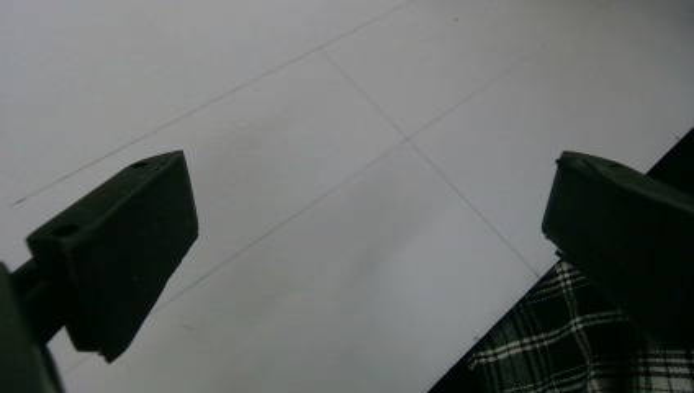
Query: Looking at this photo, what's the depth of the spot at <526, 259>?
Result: 7.7 inches
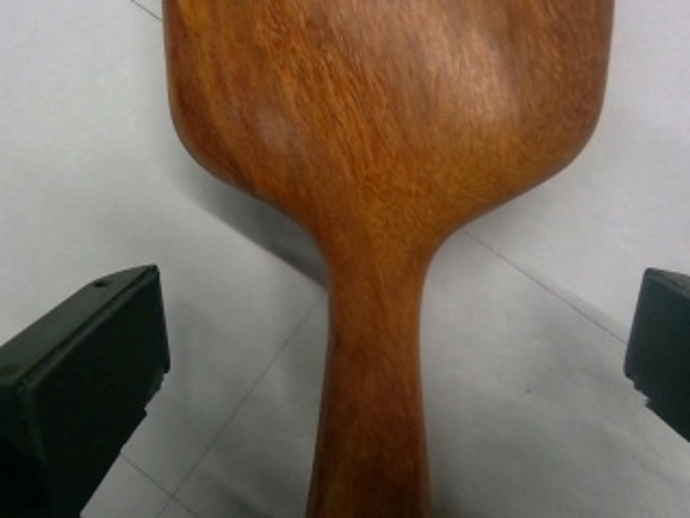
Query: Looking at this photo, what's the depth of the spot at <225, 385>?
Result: 4.5 inches
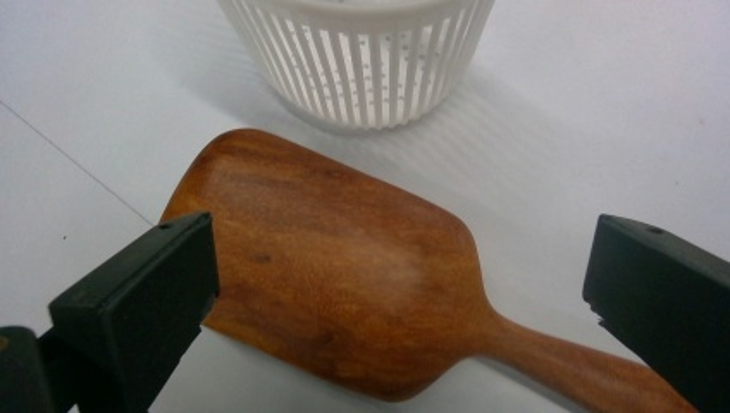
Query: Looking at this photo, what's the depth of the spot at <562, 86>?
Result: 8.1 inches
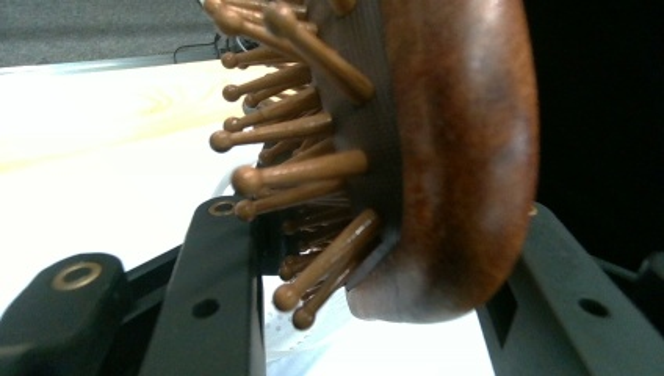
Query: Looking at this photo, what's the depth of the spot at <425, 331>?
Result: 12.2 inches
